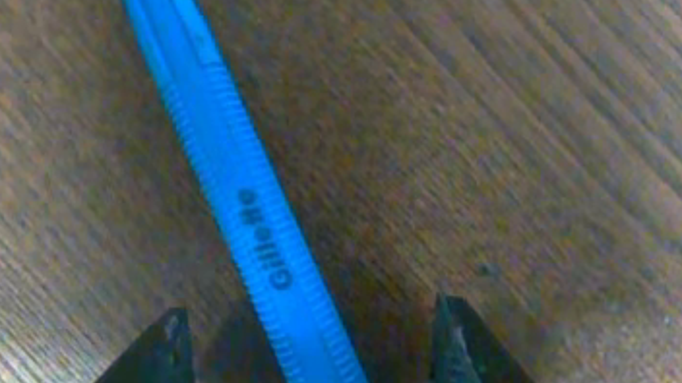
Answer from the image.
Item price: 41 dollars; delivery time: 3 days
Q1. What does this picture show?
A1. It shows a slim blue plastic item with dark lettering on a brown wood-grain surface, with two dark gripper tips at the bottom edge.

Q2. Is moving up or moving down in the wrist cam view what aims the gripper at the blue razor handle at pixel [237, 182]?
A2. up

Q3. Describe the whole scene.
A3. A long, bright blue plastic item with ridged edges and dark lettering lies diagonally on a dark brown wood-grain surface. Two dark, blurry gripper tips show at the bottom edge of the picture. Nothing else stands out on the surface.

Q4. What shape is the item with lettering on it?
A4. Long, thin and nearly straight

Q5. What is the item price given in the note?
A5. The item price is 41 dollars.

